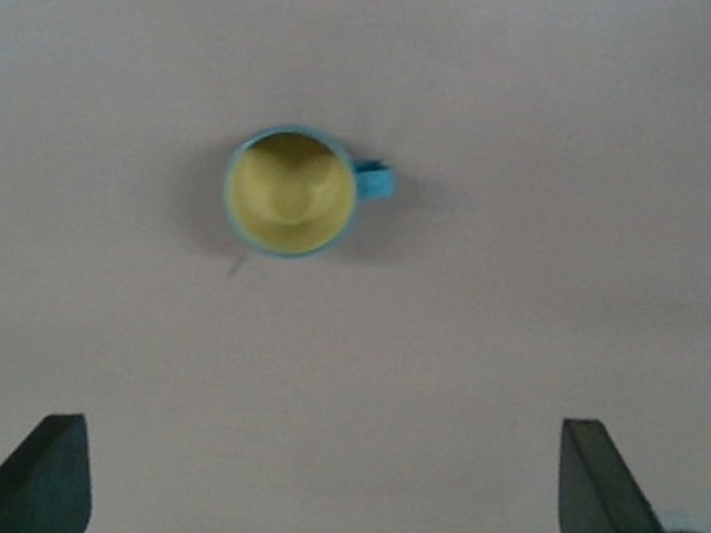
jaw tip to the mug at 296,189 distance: 15in
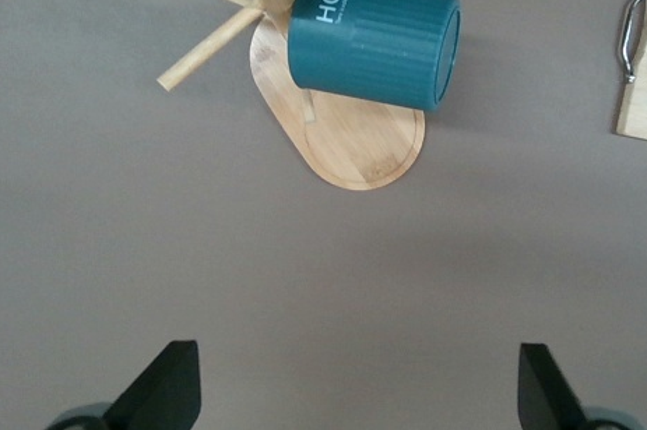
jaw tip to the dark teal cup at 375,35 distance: 9in
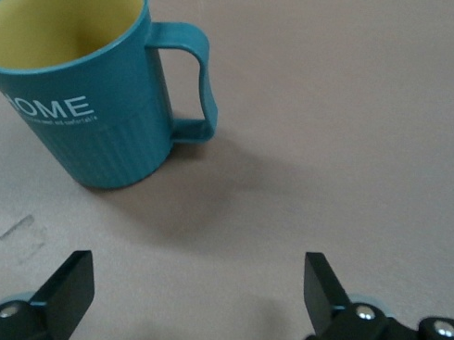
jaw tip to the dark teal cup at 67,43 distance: 6in
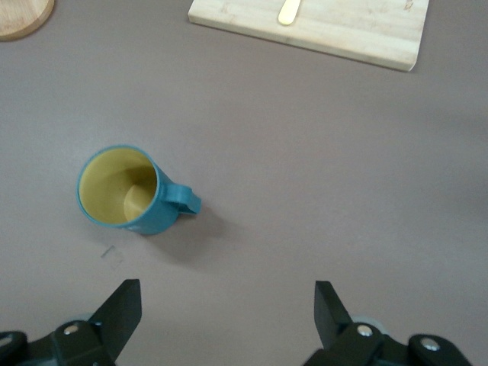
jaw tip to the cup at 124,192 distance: 10in
